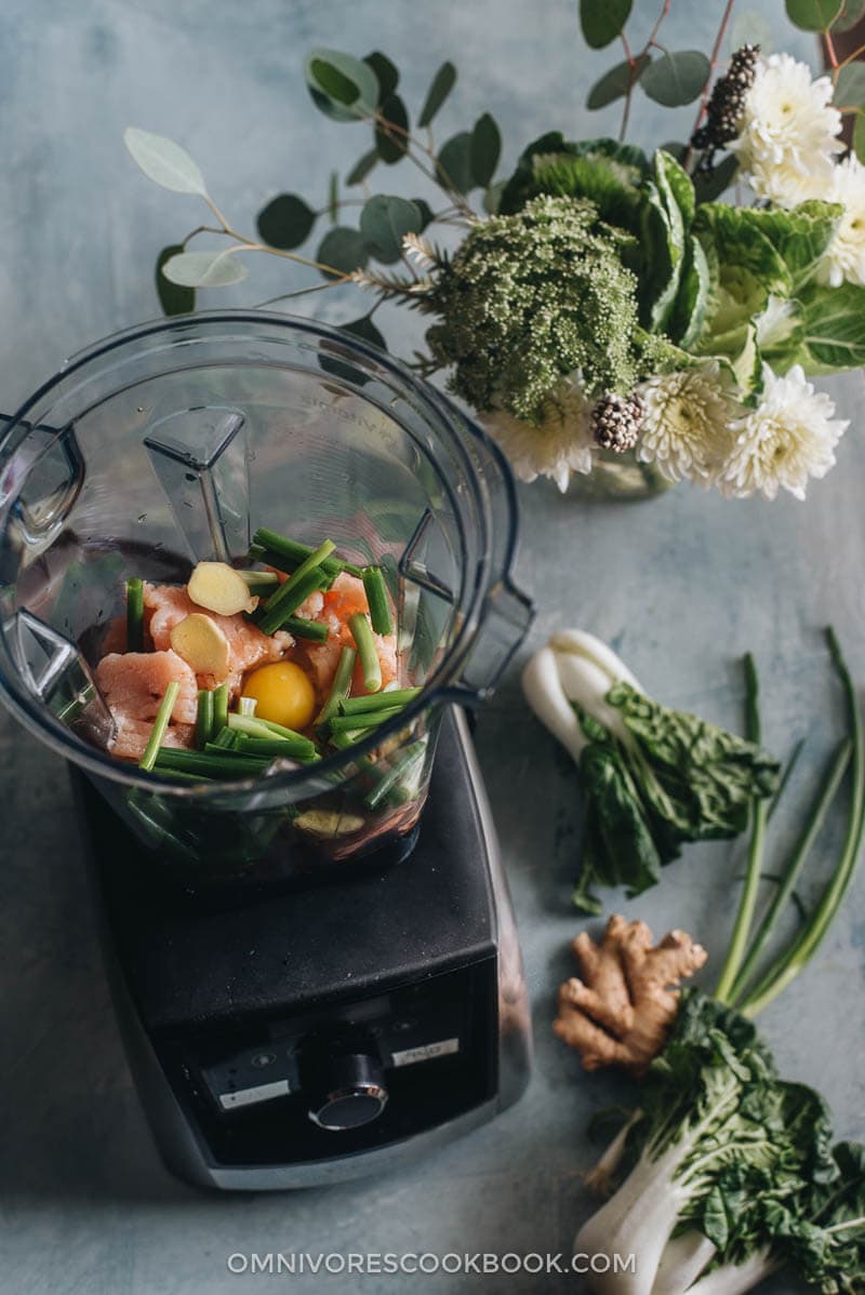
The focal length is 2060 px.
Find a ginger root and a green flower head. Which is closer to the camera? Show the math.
Ginger root: pixel (624, 993), depth ≈ 114.7 cm
Green flower head: pixel (536, 307), depth ≈ 102.3 cm
Comparison: 102.3 < 114.7
Closer: green flower head
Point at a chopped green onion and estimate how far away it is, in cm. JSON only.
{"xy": [210, 763], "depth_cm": 90.6}
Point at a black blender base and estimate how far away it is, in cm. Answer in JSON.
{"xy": [322, 1001], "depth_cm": 94.9}
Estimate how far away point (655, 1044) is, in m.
1.139
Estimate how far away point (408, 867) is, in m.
0.977
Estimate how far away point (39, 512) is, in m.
0.938
